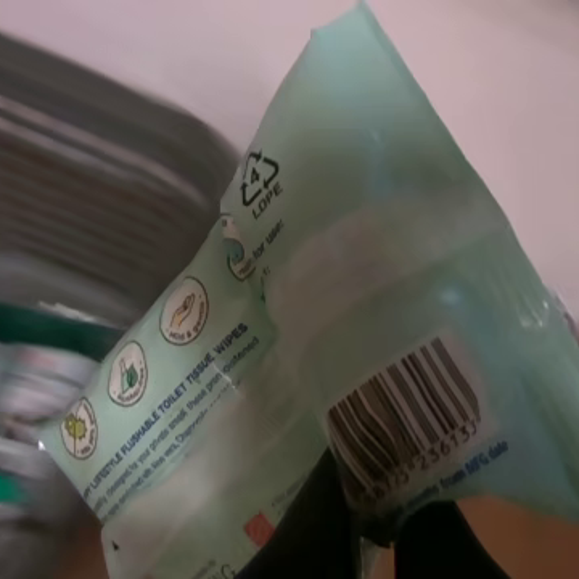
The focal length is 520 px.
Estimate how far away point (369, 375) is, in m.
0.08
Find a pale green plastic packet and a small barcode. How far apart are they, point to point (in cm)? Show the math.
Pale green plastic packet: at (428, 348), depth ≈ 7.7 cm
Small barcode: at (402, 420), depth ≈ 7.9 cm
Offset across the image ≈ 1.2 cm
Depth offset = 7.9 - 7.7 = 0.2 cm
Straight-line distance = sqrt(offset across the image^2 + depth offset^2) = sqrt(1.2^2 + 0.2^2) = 1.2 cm
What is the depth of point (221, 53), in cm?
41.0
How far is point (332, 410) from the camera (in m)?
0.08
